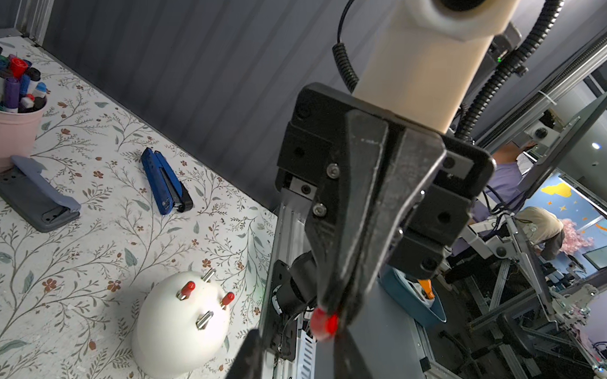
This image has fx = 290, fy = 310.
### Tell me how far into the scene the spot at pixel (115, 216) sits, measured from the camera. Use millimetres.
498 millimetres

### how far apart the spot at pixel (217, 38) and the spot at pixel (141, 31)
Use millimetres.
180 millimetres

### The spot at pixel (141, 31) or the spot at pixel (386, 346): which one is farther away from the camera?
the spot at pixel (386, 346)

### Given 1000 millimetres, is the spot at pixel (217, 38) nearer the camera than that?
yes

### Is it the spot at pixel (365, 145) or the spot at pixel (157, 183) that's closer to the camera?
the spot at pixel (365, 145)

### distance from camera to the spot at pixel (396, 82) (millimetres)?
134 millimetres

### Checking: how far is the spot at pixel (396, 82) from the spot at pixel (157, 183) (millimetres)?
560 millimetres

